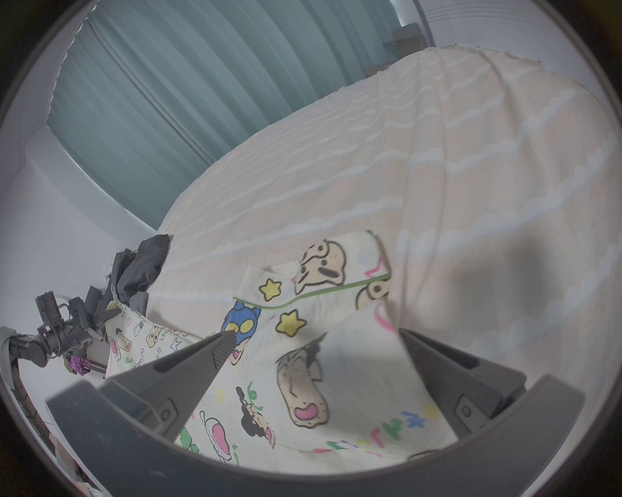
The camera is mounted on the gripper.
The camera sees the spot at (271, 155) at a depth of 41.1 cm.
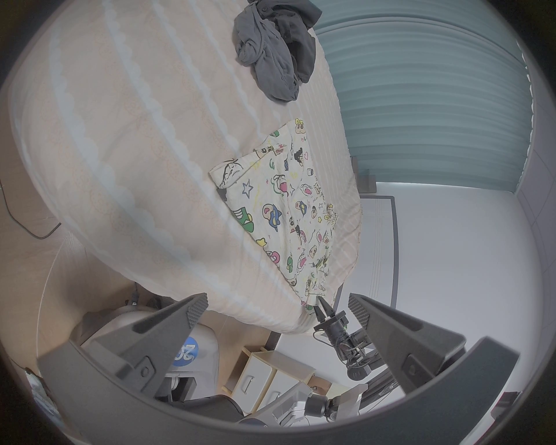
The camera sees the spot at (316, 169) at a depth of 48.9 cm.
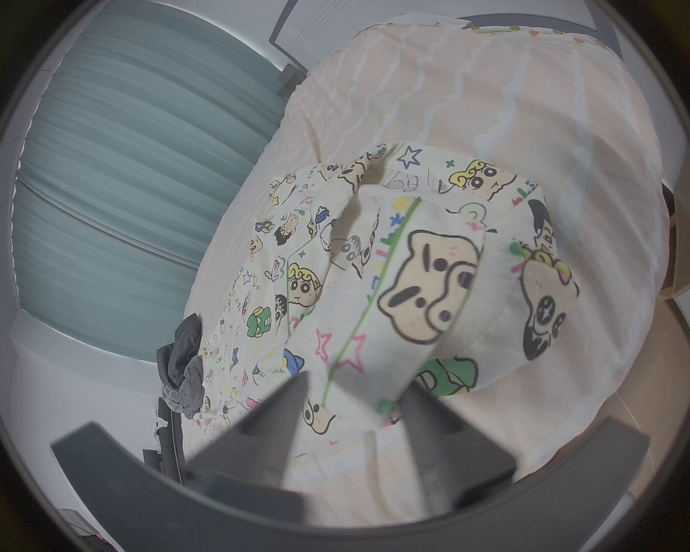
The camera sees the spot at (288, 217) at a depth of 27.8 cm.
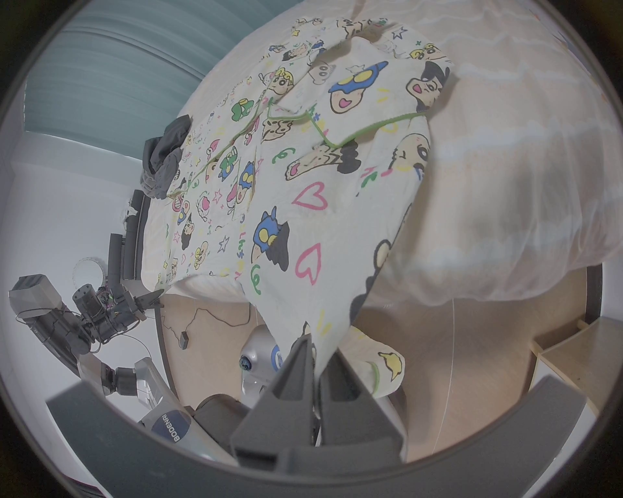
The camera sees the spot at (421, 264) at a depth of 10.4 cm.
